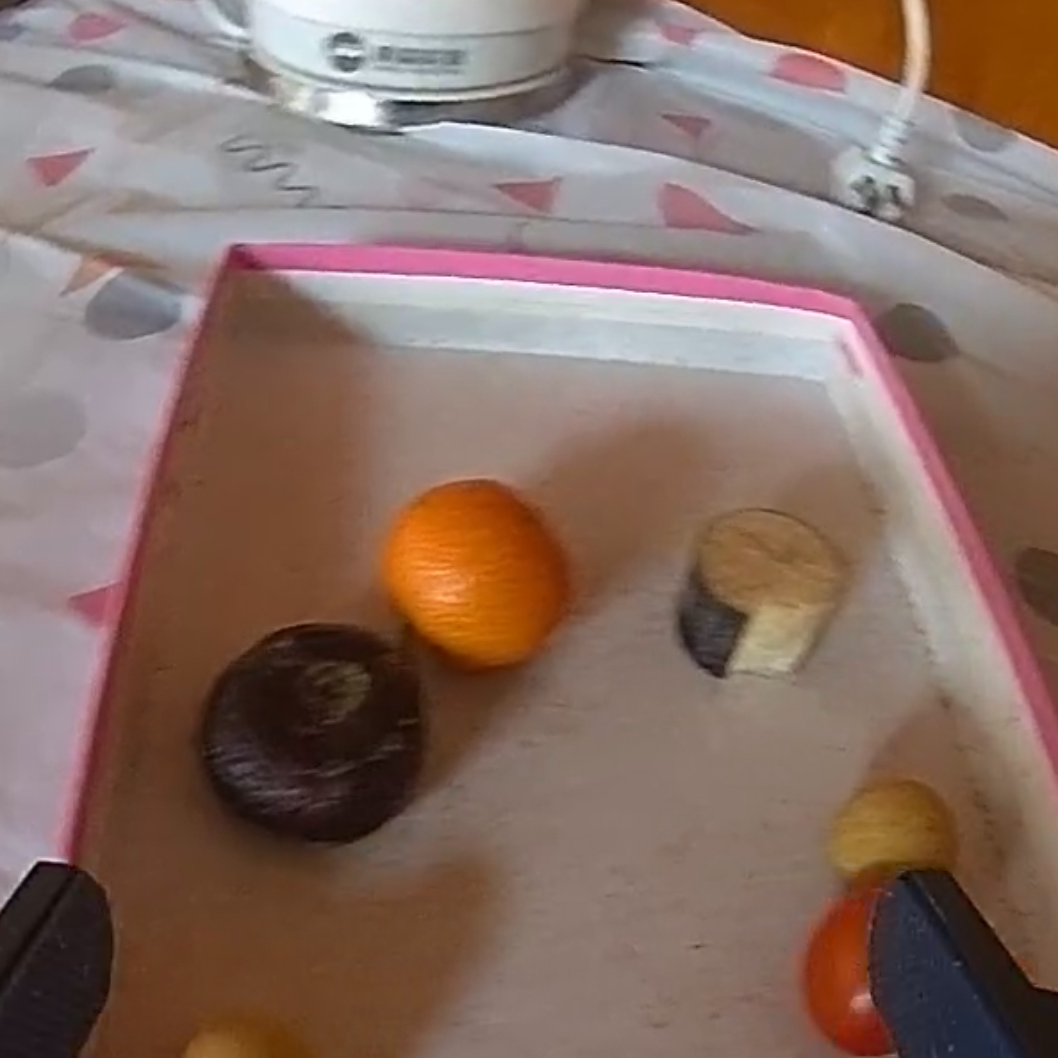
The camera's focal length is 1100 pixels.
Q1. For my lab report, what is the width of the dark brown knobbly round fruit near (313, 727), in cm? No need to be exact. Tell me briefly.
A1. For the dark brown knobbly round fruit near (313, 727), the width is 4 centimetres.

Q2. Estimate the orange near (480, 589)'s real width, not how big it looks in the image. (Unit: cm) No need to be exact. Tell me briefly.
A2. The real width of the orange near (480, 589) is roughly 4 centimetres.

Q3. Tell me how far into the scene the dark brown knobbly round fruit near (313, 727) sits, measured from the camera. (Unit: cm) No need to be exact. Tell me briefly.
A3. The dark brown knobbly round fruit near (313, 727) appears at a camera distance of 19 centimetres.

